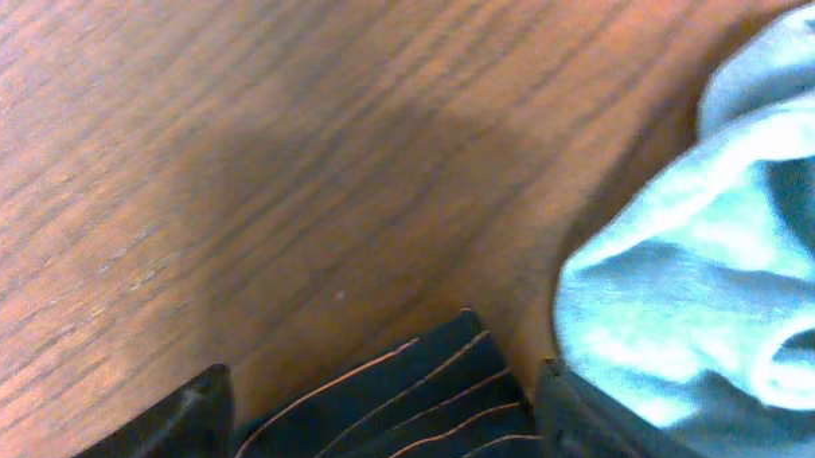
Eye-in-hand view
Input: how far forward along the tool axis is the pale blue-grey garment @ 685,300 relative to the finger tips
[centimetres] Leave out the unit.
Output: 0.5
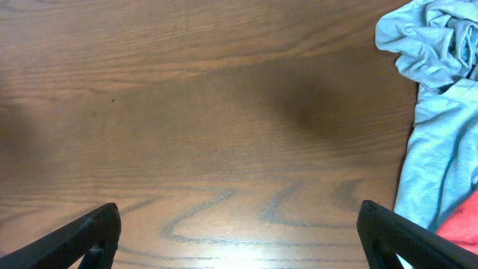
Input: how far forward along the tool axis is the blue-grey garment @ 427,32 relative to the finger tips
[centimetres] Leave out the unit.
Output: 24.9
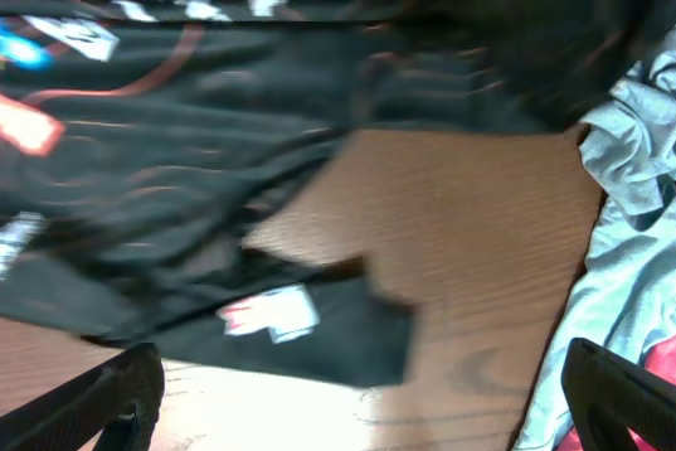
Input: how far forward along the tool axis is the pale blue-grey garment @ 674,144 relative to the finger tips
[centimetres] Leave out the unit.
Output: 18.9
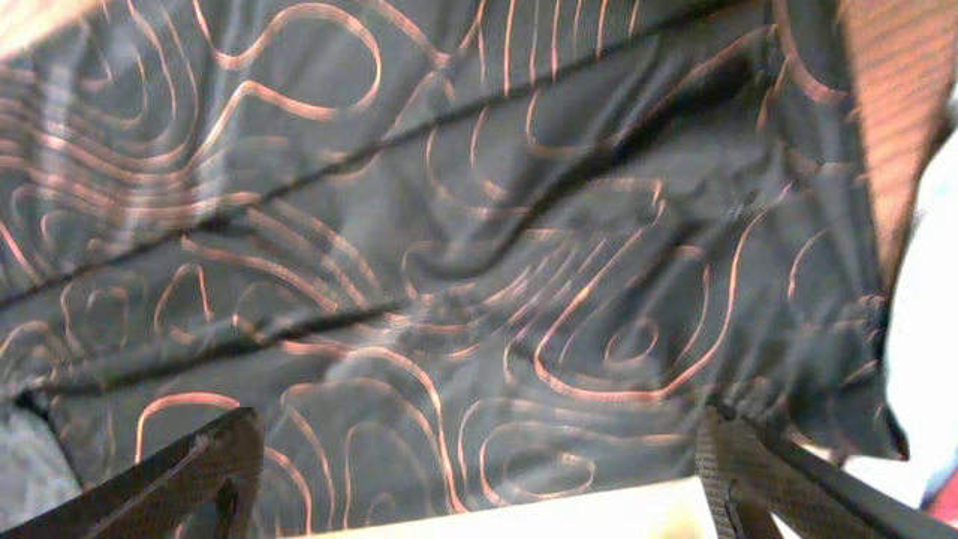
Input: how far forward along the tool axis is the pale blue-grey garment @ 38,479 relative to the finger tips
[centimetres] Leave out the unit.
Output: 17.6
